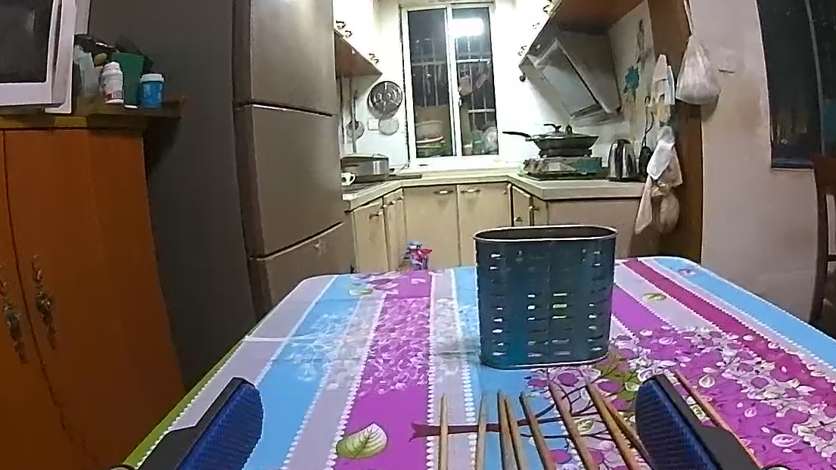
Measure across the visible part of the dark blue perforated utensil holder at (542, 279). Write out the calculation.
True size ≈ 14.1 cm
Edge pixels: (479, 299), (611, 292)
Size in the image = √((611 − 479)² + (299 − 292)²) = 132 px
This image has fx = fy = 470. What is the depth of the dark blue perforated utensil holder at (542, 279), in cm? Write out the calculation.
Depth = focal length × true size / size in the image = 470 × 14.1 / 132 = 50.2 cm
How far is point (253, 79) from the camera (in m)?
0.925
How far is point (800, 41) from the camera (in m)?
1.503
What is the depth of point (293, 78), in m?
1.122
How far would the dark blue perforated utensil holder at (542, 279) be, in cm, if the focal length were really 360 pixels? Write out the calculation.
Depth = focal length × true size / size in the image = 360 × 14.1 / 132 = 38.5 cm
